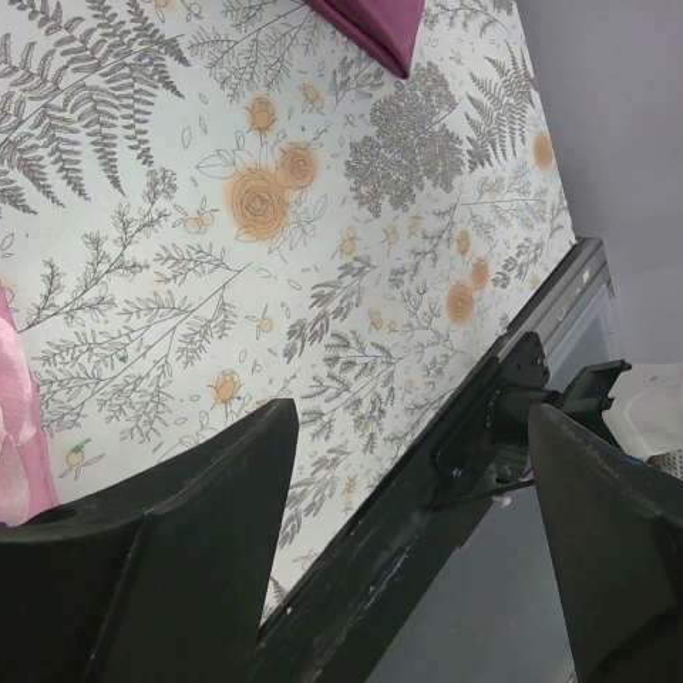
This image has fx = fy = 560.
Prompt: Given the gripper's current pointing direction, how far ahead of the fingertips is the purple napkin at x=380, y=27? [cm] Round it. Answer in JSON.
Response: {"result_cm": 35}

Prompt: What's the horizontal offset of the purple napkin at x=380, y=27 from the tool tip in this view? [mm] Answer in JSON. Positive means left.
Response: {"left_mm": 26}

